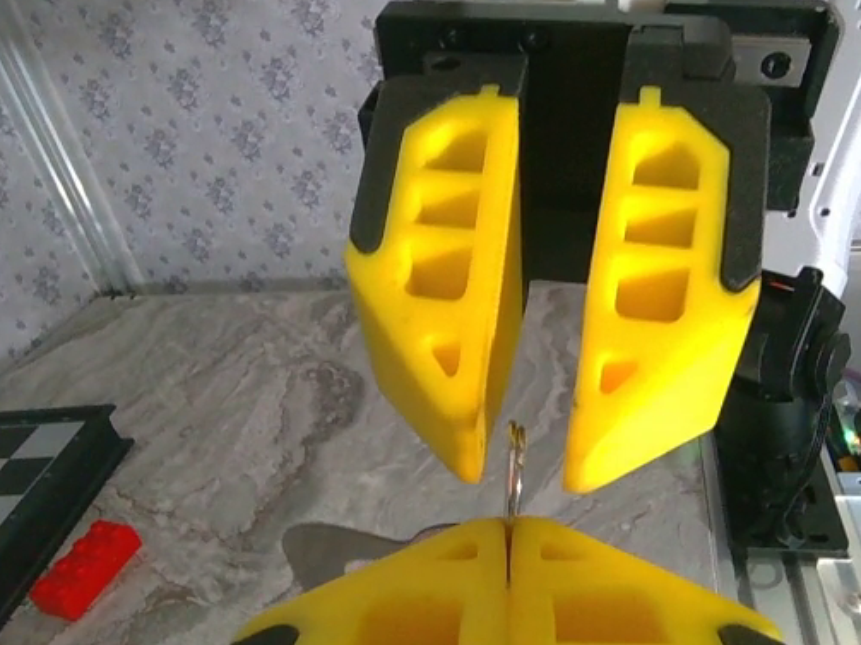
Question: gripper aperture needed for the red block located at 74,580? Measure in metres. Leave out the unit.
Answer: 0.033

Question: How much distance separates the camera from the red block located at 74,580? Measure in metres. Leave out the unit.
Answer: 0.442

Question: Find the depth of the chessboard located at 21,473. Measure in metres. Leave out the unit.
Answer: 0.506

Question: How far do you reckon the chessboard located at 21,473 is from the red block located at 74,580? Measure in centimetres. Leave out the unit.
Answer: 11.8

